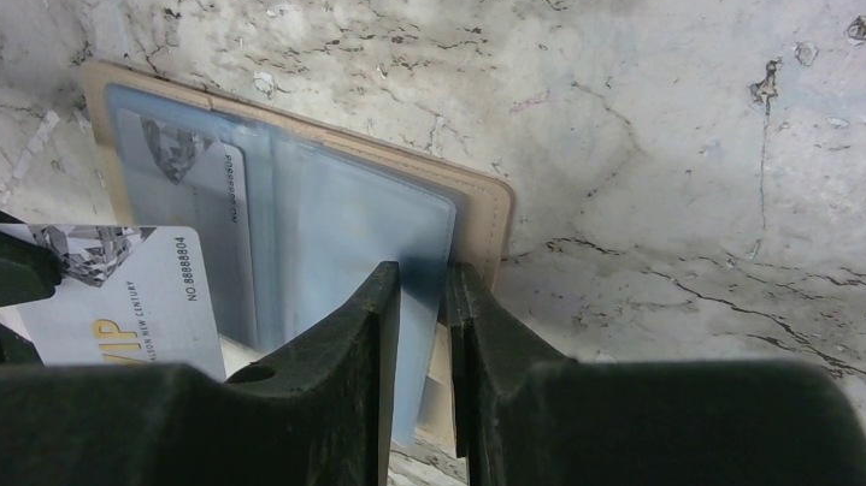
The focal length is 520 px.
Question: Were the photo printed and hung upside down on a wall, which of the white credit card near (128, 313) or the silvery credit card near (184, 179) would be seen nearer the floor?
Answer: the silvery credit card

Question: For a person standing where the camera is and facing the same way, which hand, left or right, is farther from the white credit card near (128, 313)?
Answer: right

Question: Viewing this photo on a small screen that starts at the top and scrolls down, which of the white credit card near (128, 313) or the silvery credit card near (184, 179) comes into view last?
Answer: the white credit card

